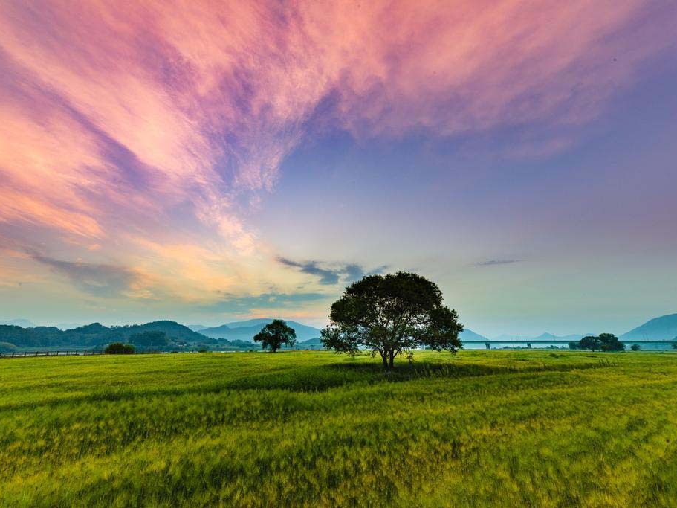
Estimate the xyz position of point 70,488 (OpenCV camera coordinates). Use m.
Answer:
(-7.37, 6.51, 7.59)

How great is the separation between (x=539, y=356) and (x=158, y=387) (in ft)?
277

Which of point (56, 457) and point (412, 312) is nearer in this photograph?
point (56, 457)

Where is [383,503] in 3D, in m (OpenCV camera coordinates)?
(1.12, 6.32, 7.12)

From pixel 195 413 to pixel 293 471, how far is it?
9.34 meters

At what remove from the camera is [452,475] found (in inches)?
338

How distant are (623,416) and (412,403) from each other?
1053cm

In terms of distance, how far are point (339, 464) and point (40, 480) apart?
8.96m

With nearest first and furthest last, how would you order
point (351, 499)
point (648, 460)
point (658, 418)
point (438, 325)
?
point (351, 499)
point (648, 460)
point (658, 418)
point (438, 325)

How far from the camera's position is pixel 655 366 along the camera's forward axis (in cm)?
4561

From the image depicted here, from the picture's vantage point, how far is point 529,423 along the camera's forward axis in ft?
45.5

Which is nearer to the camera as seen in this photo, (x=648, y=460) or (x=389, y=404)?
(x=648, y=460)

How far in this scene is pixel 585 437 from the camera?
11824 millimetres

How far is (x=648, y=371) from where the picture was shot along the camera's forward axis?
37.7 meters

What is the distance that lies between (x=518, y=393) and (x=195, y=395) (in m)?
23.5

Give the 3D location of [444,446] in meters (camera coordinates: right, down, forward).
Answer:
(3.98, 7.43, 10.90)

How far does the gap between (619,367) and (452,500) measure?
179 ft

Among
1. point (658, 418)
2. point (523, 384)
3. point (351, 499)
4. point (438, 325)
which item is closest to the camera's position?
point (351, 499)

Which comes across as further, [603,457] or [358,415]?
[358,415]

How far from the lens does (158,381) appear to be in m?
27.1

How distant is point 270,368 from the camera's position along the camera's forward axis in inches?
1469

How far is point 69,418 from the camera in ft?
47.0

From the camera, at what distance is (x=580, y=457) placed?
32.3 feet
